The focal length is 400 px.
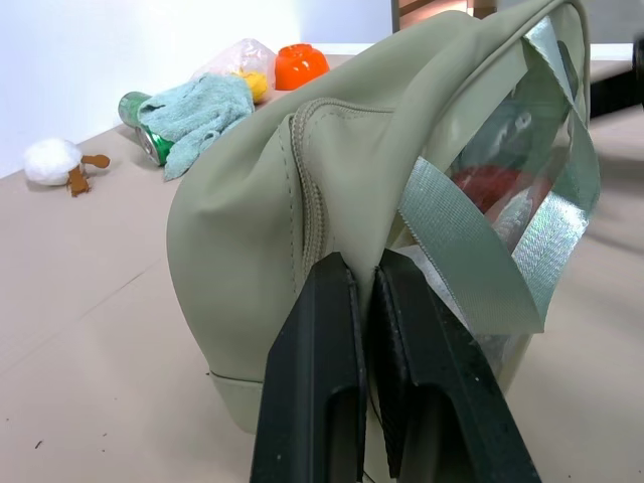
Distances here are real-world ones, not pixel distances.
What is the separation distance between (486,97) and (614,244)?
20.0 centimetres

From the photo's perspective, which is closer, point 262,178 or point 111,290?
point 262,178

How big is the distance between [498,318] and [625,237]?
0.21 metres

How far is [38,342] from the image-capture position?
0.28 m

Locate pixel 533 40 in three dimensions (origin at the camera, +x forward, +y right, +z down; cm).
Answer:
(14.7, 7.9, -7.6)

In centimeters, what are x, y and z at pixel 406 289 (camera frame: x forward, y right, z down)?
(7.2, 1.5, 0.9)

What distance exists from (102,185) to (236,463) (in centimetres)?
39.6

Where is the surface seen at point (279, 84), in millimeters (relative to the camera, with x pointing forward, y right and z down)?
(660, -72, -264)

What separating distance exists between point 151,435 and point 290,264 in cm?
15.5

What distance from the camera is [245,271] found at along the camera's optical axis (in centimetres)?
11.5

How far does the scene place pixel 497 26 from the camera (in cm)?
13.5

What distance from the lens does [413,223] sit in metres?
0.10

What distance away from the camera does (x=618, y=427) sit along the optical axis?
0.17 m

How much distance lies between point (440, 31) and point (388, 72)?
0.083 ft

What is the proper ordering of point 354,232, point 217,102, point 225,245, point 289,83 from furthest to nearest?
point 289,83 → point 217,102 → point 225,245 → point 354,232

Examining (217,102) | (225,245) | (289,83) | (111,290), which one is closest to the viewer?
(225,245)

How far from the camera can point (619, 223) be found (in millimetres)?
274

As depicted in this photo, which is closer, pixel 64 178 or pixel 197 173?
pixel 197 173

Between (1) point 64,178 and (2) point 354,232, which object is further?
(1) point 64,178

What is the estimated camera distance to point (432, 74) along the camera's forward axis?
0.11 metres

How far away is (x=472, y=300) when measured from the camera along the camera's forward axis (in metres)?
0.12

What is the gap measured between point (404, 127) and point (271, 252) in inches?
1.92

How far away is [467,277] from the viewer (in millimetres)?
112
